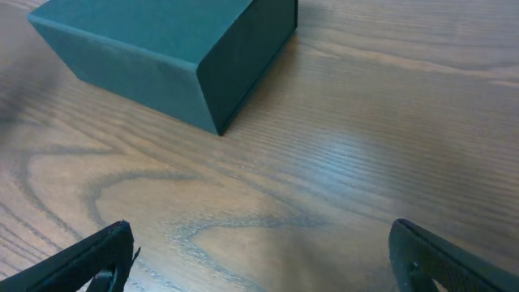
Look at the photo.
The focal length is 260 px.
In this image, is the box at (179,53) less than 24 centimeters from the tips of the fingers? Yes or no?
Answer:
Yes.
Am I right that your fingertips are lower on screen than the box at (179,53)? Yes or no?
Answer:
Yes.
